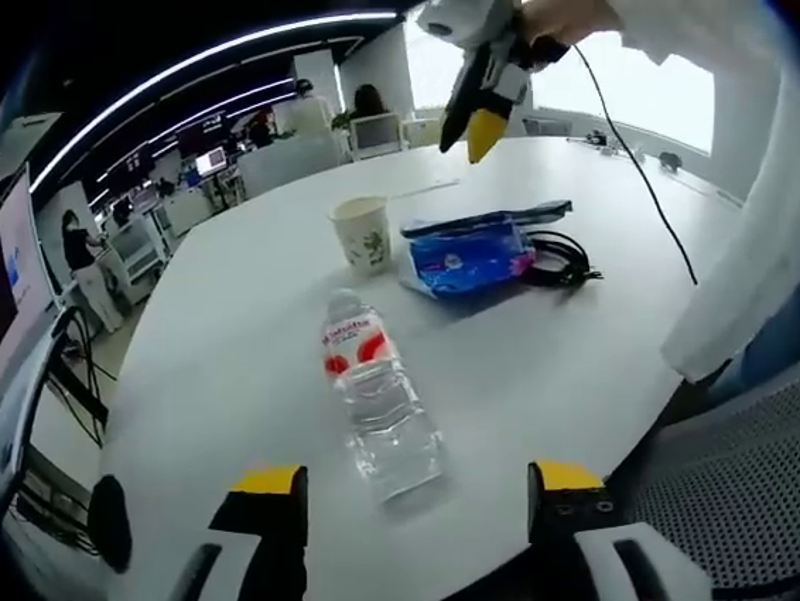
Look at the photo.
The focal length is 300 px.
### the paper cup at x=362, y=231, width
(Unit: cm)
5.8 cm

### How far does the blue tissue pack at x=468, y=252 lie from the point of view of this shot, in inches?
12.1 in

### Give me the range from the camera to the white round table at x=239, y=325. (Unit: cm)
31.9 cm

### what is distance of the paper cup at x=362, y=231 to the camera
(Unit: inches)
12.1 in

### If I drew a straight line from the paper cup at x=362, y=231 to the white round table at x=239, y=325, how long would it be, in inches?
7.5 in

